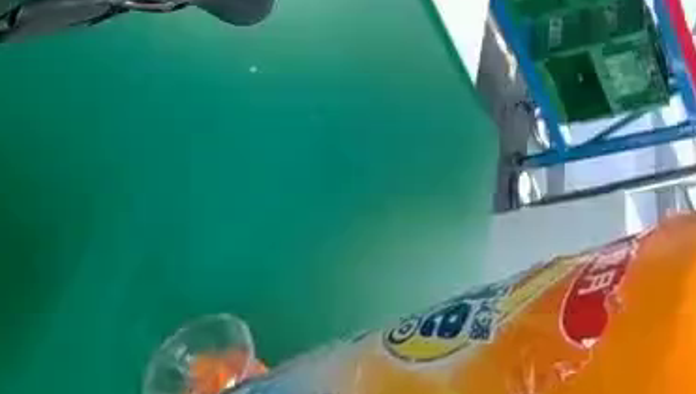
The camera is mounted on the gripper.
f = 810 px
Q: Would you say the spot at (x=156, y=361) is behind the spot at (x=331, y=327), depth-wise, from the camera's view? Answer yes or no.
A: no
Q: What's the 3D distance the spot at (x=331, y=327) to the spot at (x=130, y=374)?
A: 18.4 cm
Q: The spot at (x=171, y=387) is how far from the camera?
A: 41.8 cm
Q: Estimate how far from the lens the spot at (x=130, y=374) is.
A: 40.3 cm
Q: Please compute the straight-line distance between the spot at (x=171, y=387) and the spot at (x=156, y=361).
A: 1.5 cm
